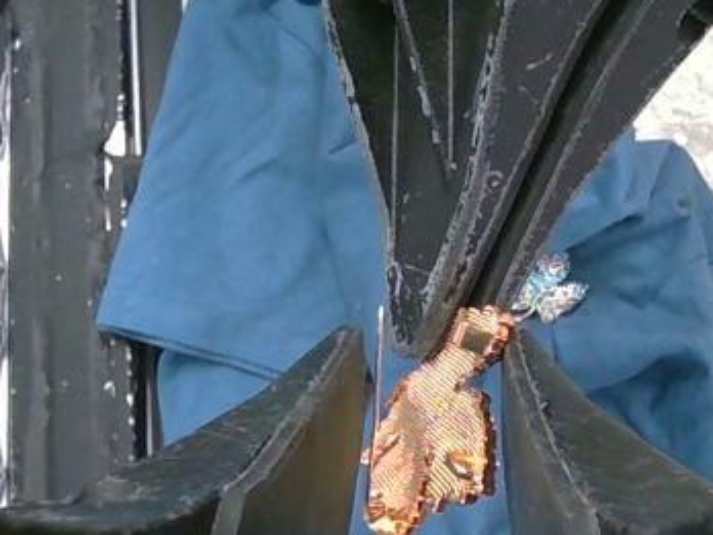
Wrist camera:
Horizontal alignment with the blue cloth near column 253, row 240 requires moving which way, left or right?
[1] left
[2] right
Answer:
[1]
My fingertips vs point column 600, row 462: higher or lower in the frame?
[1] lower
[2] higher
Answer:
[2]
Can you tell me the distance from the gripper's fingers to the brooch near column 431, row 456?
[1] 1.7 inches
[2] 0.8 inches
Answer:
[2]
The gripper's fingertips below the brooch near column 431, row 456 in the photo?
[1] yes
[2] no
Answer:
[2]
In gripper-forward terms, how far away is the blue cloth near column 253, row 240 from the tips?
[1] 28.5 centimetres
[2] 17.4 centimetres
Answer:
[2]
